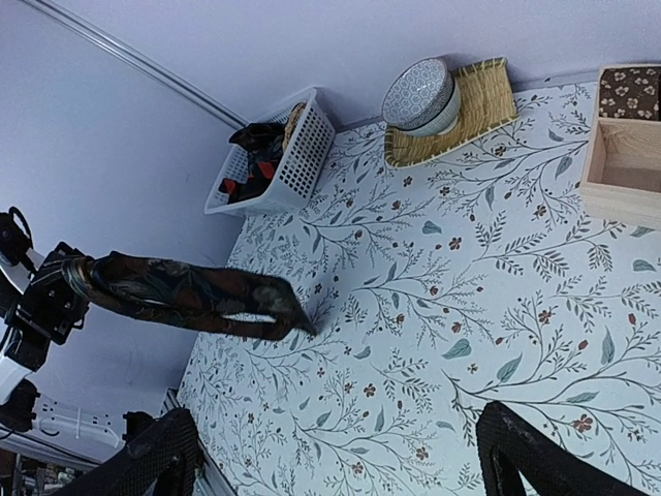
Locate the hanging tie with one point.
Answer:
(196, 295)

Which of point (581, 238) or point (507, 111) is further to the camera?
point (507, 111)

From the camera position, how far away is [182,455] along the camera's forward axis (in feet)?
0.268

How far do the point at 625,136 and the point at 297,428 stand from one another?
20.63 inches

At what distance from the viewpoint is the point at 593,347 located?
9.30 inches

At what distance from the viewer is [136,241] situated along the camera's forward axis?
77.2cm

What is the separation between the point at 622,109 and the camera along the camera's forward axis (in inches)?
9.00

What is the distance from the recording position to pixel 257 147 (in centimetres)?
82.0

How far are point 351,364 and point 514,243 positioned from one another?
0.807ft

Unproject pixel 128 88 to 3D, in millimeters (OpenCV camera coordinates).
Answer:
(-504, -388, 713)

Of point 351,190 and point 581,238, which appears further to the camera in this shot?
point 351,190

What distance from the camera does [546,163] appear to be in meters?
0.340

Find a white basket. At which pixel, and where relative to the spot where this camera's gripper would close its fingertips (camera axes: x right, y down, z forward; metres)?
[300, 155], offset (-0.061, -0.217, 0.538)

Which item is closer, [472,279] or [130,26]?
[472,279]

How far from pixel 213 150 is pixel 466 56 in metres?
0.673

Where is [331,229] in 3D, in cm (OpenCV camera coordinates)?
(-0.2, -2.6, 58.8)

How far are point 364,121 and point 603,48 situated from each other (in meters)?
0.453

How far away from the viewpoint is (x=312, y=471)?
394 mm

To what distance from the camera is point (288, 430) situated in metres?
0.459
